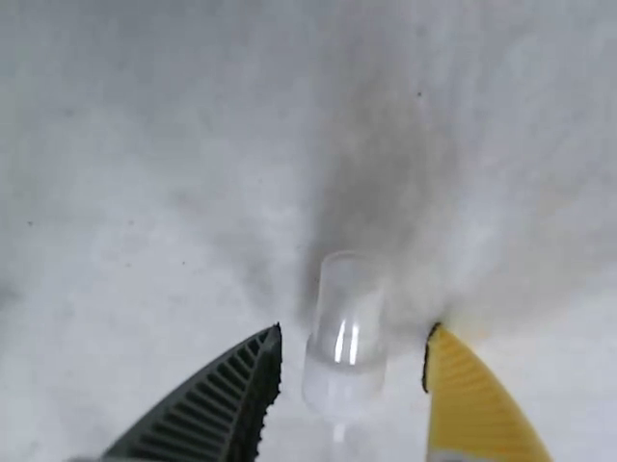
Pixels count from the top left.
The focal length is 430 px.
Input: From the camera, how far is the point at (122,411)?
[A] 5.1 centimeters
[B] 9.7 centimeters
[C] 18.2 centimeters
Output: C
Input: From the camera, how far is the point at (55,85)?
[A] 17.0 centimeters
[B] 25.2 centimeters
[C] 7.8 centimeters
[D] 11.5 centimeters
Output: D
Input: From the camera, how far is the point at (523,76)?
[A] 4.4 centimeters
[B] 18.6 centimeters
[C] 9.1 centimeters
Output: C
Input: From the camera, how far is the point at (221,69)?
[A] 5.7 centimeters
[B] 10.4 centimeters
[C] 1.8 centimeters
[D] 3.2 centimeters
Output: B
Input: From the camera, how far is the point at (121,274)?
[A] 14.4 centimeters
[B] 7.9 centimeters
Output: A
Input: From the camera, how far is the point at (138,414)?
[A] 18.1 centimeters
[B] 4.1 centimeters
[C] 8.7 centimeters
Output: A
